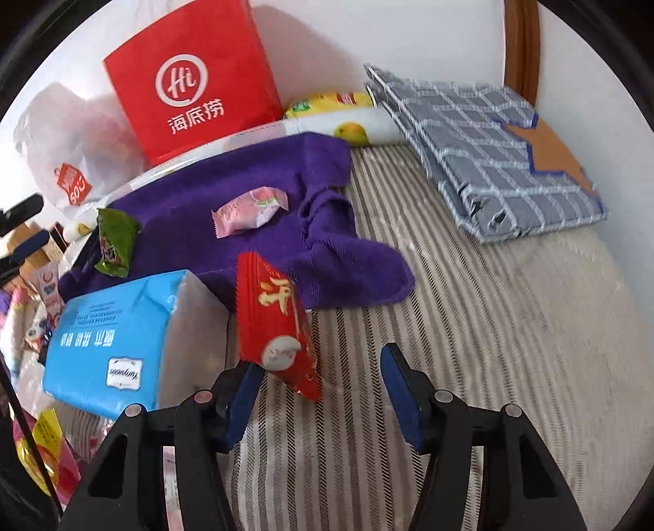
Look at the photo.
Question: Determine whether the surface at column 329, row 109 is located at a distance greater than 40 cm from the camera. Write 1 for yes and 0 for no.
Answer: 0

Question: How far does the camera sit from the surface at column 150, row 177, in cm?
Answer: 27.3 cm

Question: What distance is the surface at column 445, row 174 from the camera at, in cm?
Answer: 18.1 cm

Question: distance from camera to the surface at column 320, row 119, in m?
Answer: 0.260 m

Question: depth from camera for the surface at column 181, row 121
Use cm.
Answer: 26.6 cm

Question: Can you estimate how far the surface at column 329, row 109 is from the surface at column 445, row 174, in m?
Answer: 0.212 m

